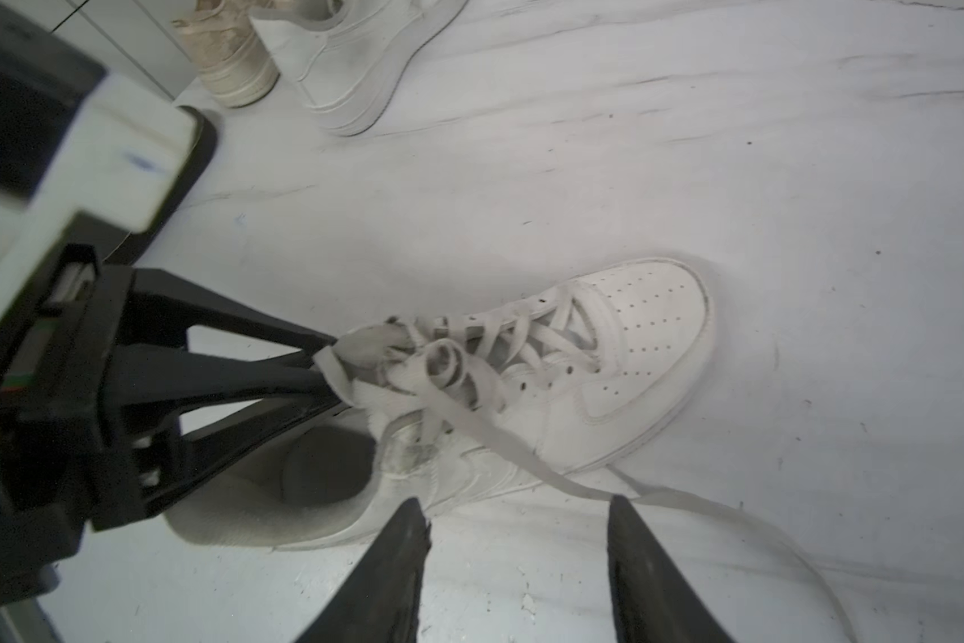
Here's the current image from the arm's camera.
Operator: Sideways, where's the shoe at x=367, y=13 compared to the fingertips? A rough figure will do.
Robot: 139 millimetres to the left
Operator: What is the depth gap between the gripper fingertips and the shoe at x=367, y=13, along the approach direction only? A rough figure will do.
Robot: 361 millimetres
